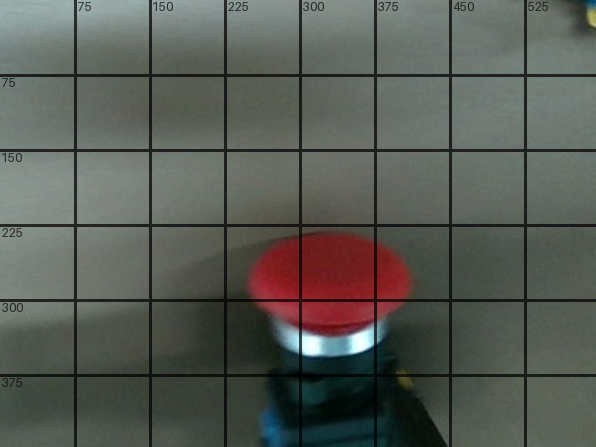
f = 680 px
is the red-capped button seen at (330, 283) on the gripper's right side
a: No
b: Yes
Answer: b
